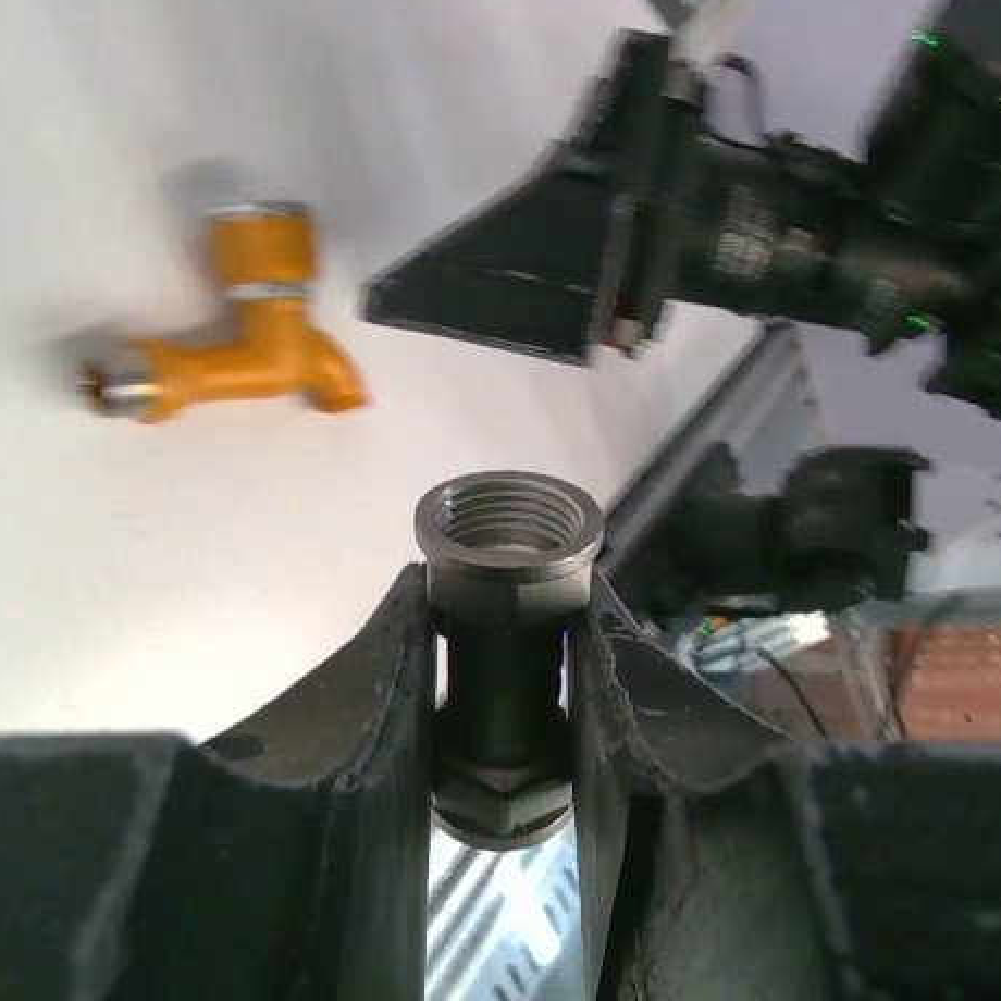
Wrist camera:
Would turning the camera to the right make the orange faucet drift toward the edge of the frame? yes
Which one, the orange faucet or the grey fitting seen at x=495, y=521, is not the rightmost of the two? the orange faucet
